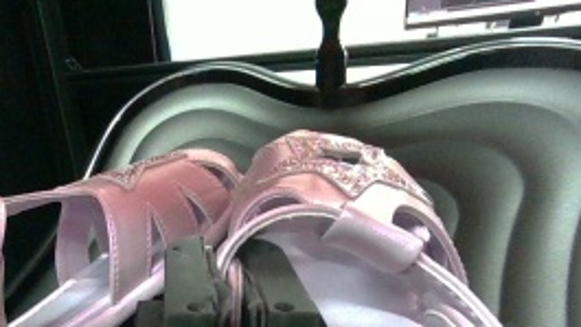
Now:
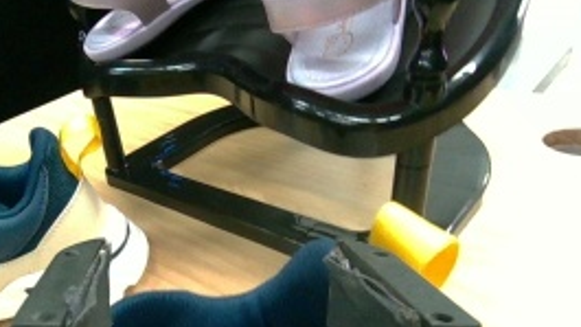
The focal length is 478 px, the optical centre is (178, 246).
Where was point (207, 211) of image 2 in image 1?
out of view
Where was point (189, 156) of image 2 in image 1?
out of view
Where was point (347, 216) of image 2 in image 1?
out of view
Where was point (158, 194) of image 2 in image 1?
out of view
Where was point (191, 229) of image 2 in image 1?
out of view
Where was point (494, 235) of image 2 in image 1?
out of view
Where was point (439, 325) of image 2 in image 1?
on the gripper
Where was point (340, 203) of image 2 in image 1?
out of view
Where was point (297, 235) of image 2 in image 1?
out of view
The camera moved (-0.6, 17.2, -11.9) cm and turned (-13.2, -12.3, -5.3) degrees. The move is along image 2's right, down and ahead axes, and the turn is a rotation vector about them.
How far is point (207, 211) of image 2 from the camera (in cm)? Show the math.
Match in image 1: out of view, so can't triangulate
Depth by eye ≈ 34.3 cm
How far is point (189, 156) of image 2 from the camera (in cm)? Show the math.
Match in image 1: out of view, so can't triangulate
Depth by eye ≈ 43.6 cm
